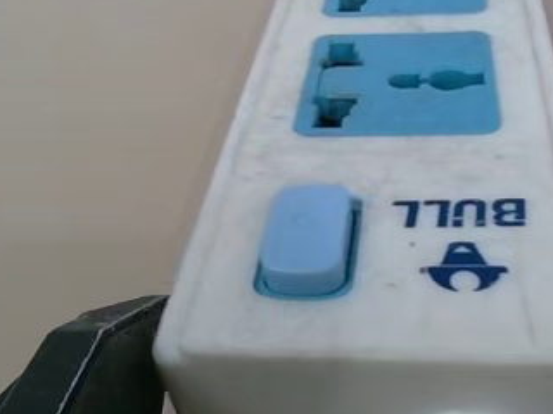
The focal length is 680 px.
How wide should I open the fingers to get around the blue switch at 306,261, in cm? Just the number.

1.1

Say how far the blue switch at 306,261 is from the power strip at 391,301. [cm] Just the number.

1.2

